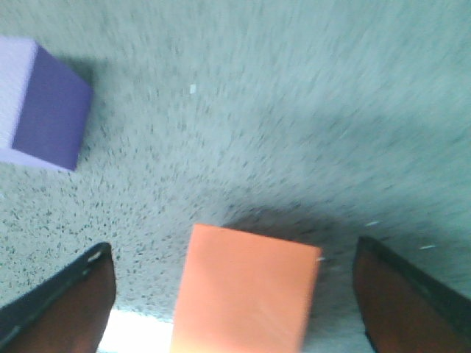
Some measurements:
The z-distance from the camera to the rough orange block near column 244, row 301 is 15.8 centimetres.
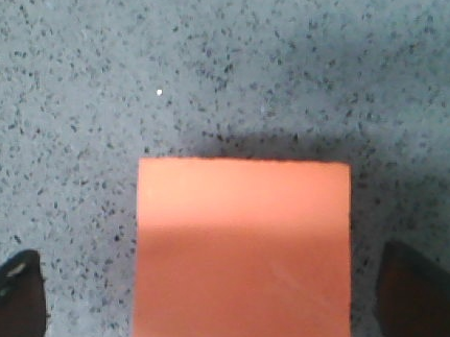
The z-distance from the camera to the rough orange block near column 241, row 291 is 14.0 centimetres.
